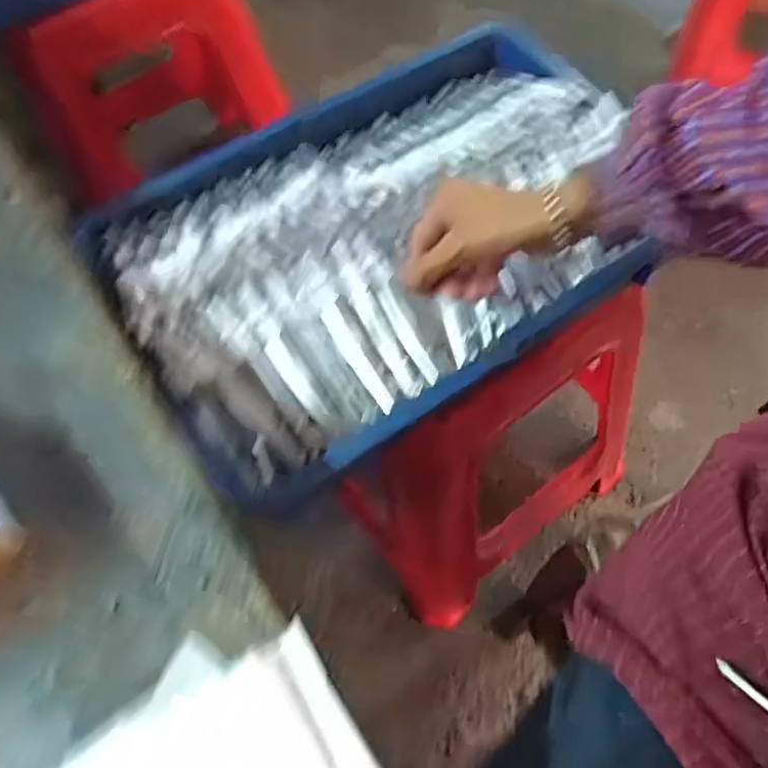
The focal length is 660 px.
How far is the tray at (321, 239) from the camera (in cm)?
49.9
